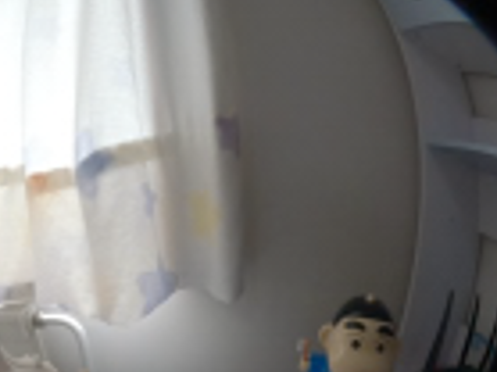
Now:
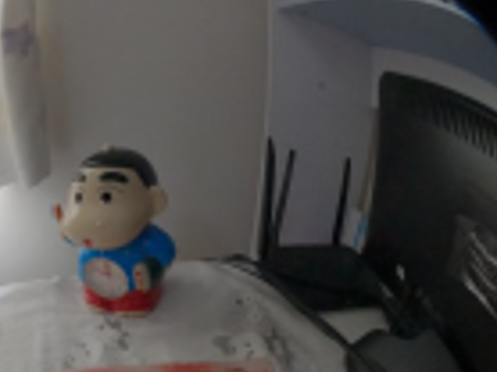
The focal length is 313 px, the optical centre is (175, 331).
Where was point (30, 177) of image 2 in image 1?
[234, 291]
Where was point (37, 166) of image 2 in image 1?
[238, 280]
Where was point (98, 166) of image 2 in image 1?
[371, 317]
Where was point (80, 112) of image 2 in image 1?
[273, 230]
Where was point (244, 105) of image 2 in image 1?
[400, 239]
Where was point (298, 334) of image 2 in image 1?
out of view
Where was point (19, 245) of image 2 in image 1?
[187, 352]
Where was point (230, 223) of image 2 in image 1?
hidden
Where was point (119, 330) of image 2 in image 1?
out of view
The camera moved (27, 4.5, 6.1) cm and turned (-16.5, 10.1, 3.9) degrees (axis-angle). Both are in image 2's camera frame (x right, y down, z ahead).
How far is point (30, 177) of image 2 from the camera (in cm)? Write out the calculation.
Same point in image 1: (234, 291)
Lens distortion: too large to triangulate
Depth: about 49.6 cm
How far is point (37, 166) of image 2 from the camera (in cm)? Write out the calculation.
Same point in image 1: (238, 280)
Lens distortion: too large to triangulate
Depth: about 49.3 cm
